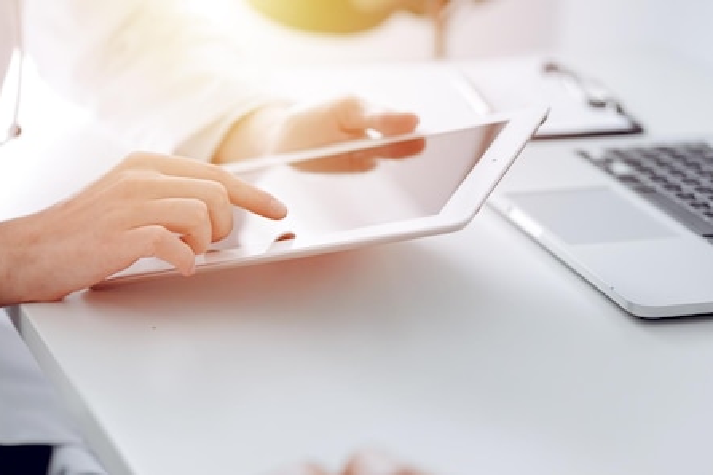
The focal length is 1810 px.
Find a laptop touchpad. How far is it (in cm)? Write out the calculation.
Position in the image: (589, 215)
Endpoints: (508, 196), (673, 233)
Size in pixels = sqrt((673 - 508)^2 + (233 - 196)^2) = 169 px
Actual size ≈ 10.2 cm
Depth = focal length * actual size / size in pixels = 1810 * 10.2 / 169 = 109.2 cm
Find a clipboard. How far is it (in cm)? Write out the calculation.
Position in the image: (551, 91)
Endpoints: (458, 69), (642, 126)
Size in pixels = sqrt((642 - 458)^2 + (126 - 69)^2) = 193 px
Actual size ≈ 14.0 cm
Depth = focal length * actual size / size in pixels = 1810 * 14.0 / 193 = 131.3 cm
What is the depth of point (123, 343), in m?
0.94
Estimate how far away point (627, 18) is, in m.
1.64
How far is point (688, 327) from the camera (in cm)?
98.0
